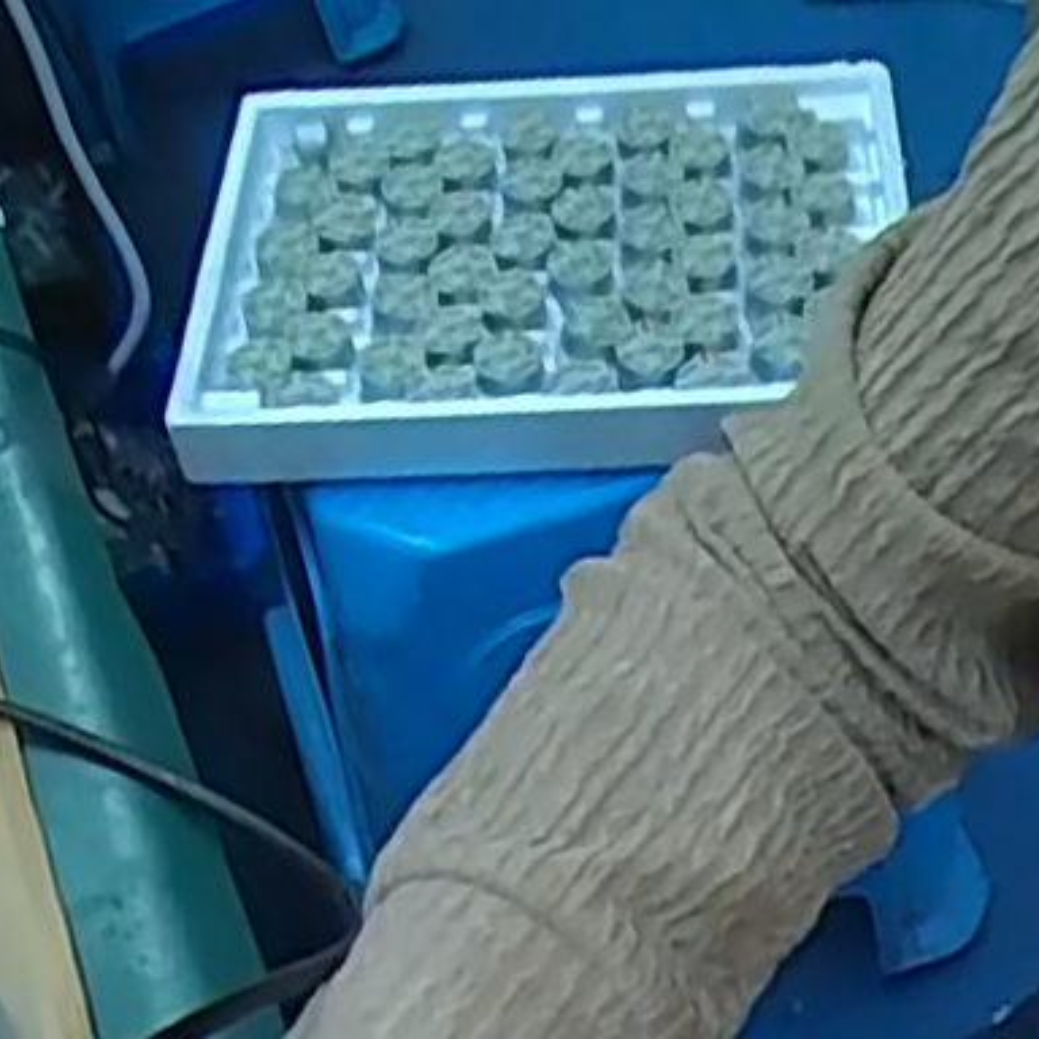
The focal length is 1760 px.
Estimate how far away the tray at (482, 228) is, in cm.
87.7
